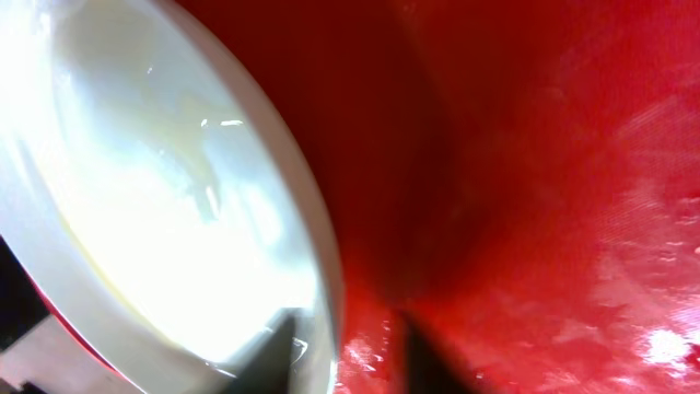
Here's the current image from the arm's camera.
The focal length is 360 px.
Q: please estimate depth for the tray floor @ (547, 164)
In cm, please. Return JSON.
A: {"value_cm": 7.1}
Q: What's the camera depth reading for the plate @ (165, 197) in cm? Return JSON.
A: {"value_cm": 11.8}
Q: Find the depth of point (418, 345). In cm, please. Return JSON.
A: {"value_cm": 7.0}
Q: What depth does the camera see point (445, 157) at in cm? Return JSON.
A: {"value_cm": 8.0}
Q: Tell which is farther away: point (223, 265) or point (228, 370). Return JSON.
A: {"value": "point (228, 370)"}
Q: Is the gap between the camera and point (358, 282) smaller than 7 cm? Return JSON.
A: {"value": false}
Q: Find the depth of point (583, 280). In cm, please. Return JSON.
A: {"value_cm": 7.7}
